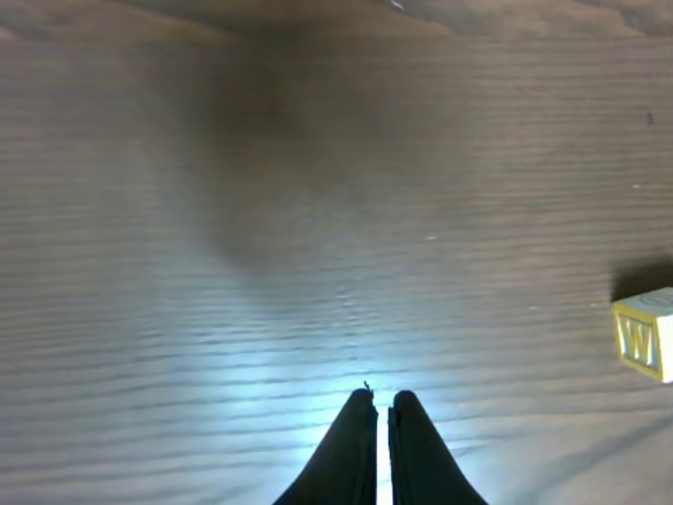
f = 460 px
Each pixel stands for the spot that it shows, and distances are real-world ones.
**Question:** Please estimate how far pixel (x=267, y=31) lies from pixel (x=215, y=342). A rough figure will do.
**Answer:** About 5 in

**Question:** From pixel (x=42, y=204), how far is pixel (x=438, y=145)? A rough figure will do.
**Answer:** About 6 in

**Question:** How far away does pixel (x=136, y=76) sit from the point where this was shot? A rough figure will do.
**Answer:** About 7 in

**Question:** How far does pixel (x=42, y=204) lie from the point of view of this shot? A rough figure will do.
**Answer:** About 7 in

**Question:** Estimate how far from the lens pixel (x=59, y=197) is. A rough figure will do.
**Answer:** About 7 in

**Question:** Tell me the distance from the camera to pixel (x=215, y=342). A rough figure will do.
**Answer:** About 7 in

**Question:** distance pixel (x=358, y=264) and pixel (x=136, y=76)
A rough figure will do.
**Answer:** About 4 in

